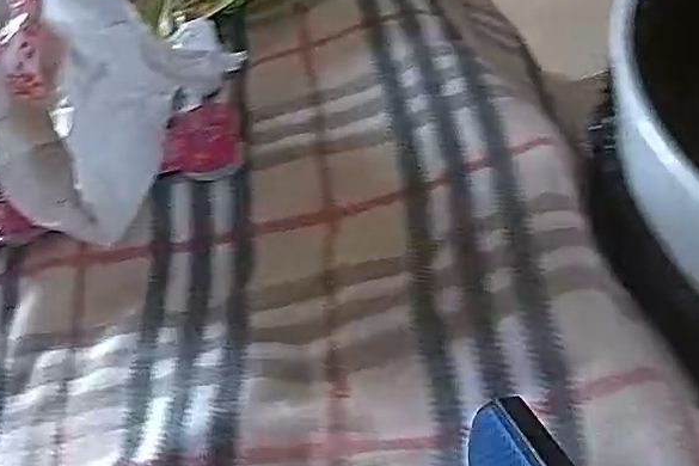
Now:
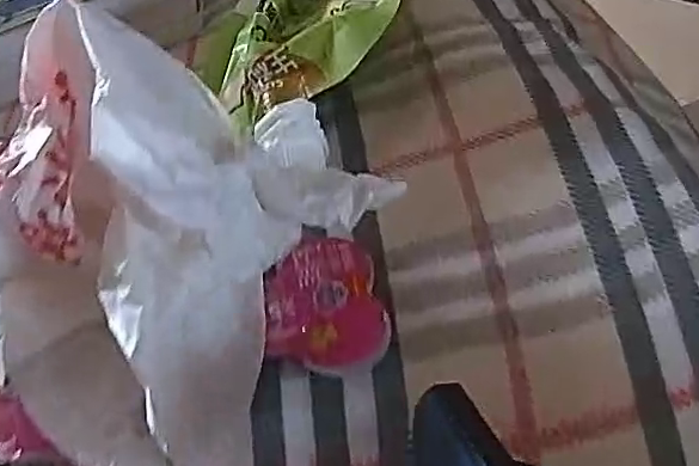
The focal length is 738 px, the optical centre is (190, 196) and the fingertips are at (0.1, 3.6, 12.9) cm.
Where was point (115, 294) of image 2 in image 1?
[61, 111]
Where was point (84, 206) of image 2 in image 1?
[45, 59]
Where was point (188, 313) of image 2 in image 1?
[115, 136]
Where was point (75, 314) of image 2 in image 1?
[43, 136]
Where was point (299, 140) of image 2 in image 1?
[198, 44]
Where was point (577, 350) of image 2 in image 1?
[368, 160]
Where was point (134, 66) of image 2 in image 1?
out of view
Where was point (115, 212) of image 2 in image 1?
[63, 60]
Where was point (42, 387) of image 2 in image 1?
[21, 178]
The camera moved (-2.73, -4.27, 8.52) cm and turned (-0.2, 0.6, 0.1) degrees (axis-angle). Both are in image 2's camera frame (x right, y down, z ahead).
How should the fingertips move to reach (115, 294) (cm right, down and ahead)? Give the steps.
Match in image 1: (61, 111)
Lens distortion: small
With the camera's turn undone = (61, 111) rotated by (0.2, -0.6, -0.1) degrees = (53, 108)
Shift in y = 108 - 294 = -186 px
Pixels from centre = 108 - 196 = -88 px
Depth = (focal length * move down - pixels from centre * move ahead) / shift = (738 * (-4.27) - (-88) * 8.52) / (-186) = (-3151.26 - (-749.76)) / (-186) = -2401.5 / (-186) = 12.9 cm
Right of the camera = (x - centre x) * depth / focal length = (115 - 190) * 12.9 / 738 = -1.3 cm
Down from the camera = (y - centre y) * depth / focal length = (294 - 196) * 12.9 / 738 = 1.7 cm
Offset = (right, down, depth) - fingertips = (-1.3, 1.7, 12.9) - (0.1, 3.6, 12.9) = (-1.4, -1.9, 0.0) cm
Would closing now pinch that exact spot? no
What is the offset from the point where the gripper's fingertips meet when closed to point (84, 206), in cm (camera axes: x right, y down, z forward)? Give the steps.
Match in image 1: (45, 59)
Lens distortion: small
With the camera's turn undone = (45, 59) rotated by (0.2, -0.6, -0.1) degrees = (37, 56)
Shift in y = 56 - 206 = -150 px
Pixels from centre = 56 - 196 = -140 px
Depth = (focal length * move down - pixels from centre * move ahead) / shift = (738 * (-4.27) - (-140) * 8.52) / (-150) = (-3151.26 - (-1192.8)) / (-150) = -1958.46 / (-150) = 13.1 cm
Right of the camera = (x - centre x) * depth / focal length = (84 - 190) * 13.1 / 738 = -1.9 cm
Down from the camera = (y - centre y) * depth / focal length = (206 - 196) * 13.1 / 738 = 0.2 cm
Offset = (right, down, depth) - fingertips = (-1.9, 0.2, 13.1) - (0.1, 3.6, 12.9) = (-2.0, -3.4, 0.2) cm
Would closing now pinch that exact spot? no
